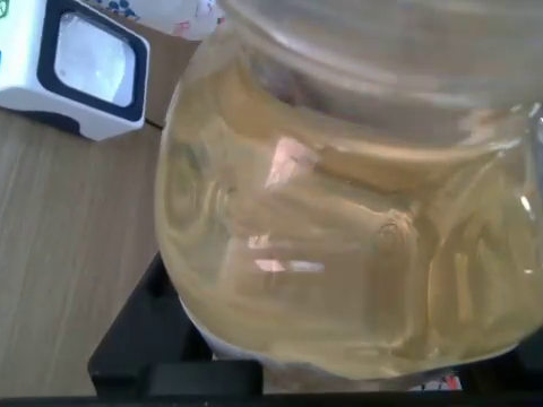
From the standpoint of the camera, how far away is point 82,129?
1.123ft

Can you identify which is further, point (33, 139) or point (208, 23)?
point (208, 23)

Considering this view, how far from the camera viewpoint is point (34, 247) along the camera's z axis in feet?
1.032

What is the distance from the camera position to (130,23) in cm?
42.5

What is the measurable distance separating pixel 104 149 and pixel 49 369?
0.686 feet

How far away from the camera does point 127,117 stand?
331 mm

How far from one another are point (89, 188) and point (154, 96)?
14.6 centimetres

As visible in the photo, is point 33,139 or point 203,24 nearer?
point 33,139

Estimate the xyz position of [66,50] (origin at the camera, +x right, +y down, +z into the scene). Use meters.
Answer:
(-0.164, -0.122, 0.295)

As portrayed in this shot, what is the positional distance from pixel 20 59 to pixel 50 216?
13.2 centimetres

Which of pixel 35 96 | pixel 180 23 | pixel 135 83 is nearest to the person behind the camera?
pixel 35 96

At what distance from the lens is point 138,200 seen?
0.419 metres

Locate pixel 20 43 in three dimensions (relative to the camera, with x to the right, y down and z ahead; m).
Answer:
(-0.183, -0.117, 0.272)

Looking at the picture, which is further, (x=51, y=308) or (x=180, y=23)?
(x=180, y=23)

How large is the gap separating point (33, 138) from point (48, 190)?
0.152 ft

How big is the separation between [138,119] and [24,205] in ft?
0.391

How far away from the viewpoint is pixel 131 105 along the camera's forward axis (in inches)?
13.28

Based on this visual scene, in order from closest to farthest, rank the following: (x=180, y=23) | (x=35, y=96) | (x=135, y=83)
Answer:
(x=35, y=96), (x=135, y=83), (x=180, y=23)

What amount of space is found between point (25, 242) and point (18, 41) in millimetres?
157

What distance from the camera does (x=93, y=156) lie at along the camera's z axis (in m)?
0.372

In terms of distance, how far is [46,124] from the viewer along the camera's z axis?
33.4 cm

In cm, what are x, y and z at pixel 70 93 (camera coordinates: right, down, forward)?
(-15.8, -8.7, 29.2)

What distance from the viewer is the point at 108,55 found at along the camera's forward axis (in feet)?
1.070
